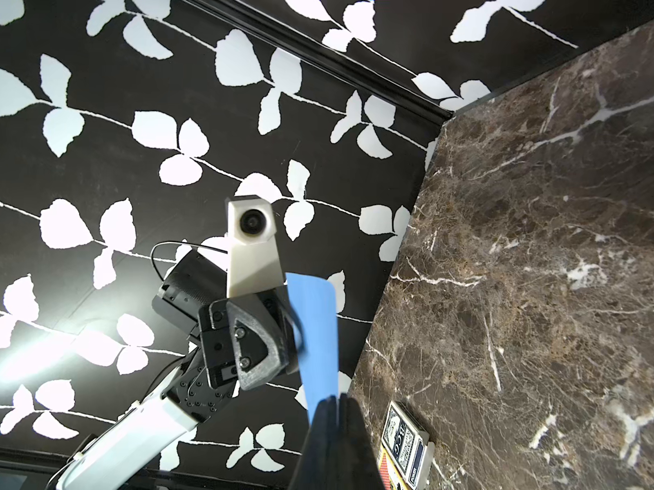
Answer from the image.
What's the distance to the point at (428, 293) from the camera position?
48.3 cm
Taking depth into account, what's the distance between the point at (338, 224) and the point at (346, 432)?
61.4 cm
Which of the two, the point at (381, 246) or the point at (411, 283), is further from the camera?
the point at (381, 246)
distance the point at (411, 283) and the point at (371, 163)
28.8 cm
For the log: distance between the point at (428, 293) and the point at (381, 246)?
23.4 cm
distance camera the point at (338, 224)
67.8 cm
